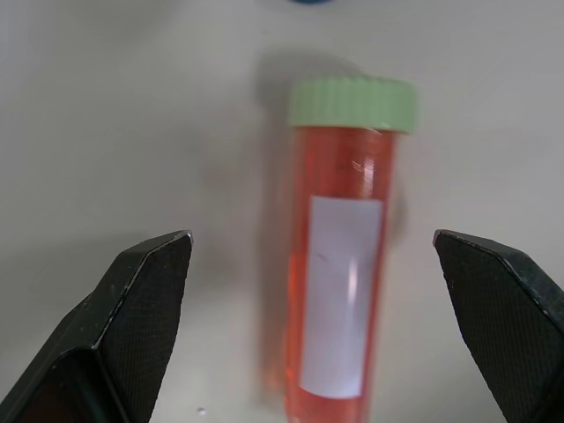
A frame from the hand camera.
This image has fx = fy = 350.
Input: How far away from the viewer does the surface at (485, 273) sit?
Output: It's about 7.6 cm away.
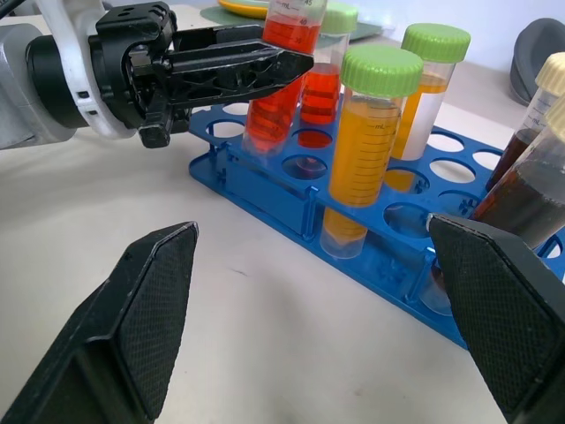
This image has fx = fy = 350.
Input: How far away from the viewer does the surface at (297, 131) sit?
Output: It's about 25.4 cm away.
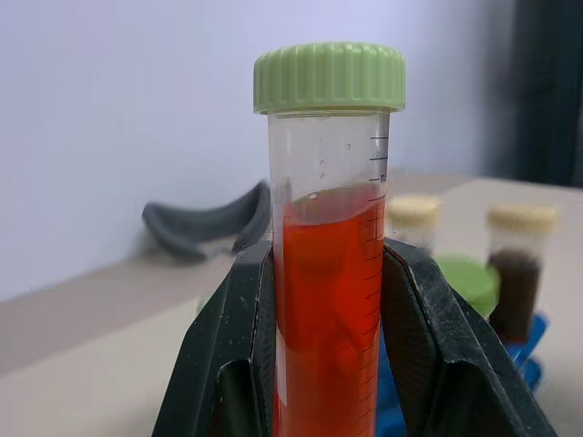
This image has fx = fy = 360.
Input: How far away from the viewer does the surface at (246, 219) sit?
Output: It's about 57.0 cm away.
